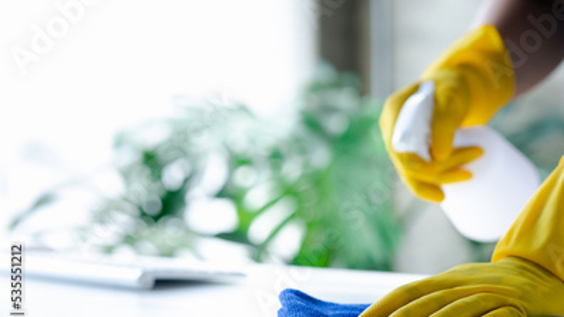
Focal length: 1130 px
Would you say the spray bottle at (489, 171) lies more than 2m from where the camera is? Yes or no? no
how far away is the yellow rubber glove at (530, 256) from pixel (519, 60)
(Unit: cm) about 47.1cm
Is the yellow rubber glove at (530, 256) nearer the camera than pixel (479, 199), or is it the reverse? the yellow rubber glove at (530, 256)
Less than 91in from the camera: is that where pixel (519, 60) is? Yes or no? yes
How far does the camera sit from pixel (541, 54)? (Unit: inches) about 56.8in
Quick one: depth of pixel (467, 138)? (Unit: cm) about 127.0cm
